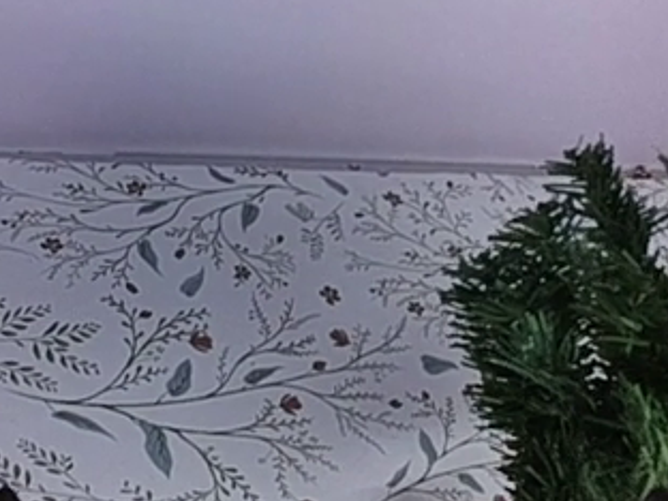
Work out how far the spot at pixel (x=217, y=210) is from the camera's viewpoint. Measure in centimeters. about 58.1 centimeters
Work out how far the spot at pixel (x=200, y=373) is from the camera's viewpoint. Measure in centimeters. about 47.9 centimeters
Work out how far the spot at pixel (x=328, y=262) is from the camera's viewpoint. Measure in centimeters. about 59.1 centimeters
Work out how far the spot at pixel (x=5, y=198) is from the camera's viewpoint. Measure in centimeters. about 50.7 centimeters
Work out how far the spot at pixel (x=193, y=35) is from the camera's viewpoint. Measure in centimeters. about 53.6 centimeters
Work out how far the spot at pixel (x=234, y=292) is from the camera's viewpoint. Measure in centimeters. about 53.6 centimeters
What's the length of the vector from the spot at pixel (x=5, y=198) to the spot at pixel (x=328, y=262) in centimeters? about 25.9 centimeters
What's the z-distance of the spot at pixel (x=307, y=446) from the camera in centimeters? about 47.2 centimeters
